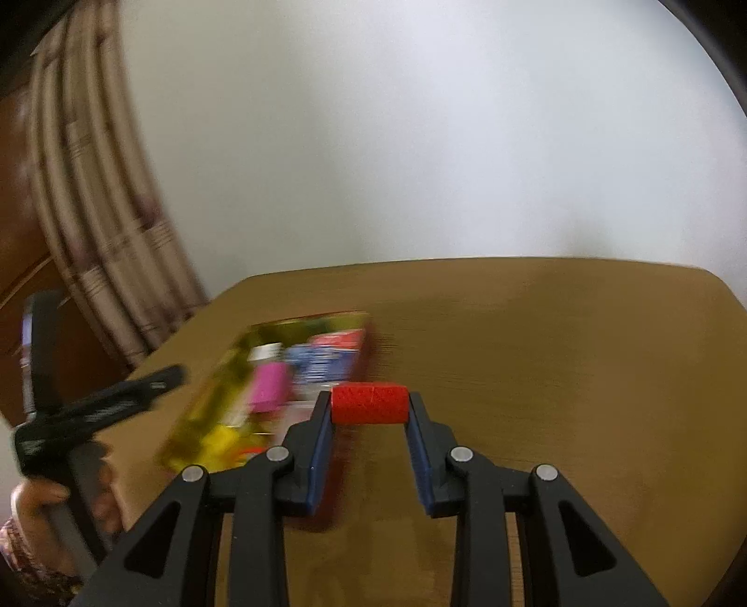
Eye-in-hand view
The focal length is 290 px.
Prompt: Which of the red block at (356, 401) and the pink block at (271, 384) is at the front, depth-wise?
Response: the red block

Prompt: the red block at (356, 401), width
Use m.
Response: 0.017 m

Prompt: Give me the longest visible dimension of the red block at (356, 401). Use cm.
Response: 3.1 cm

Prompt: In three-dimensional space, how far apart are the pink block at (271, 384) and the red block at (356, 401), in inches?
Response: 8.7 in

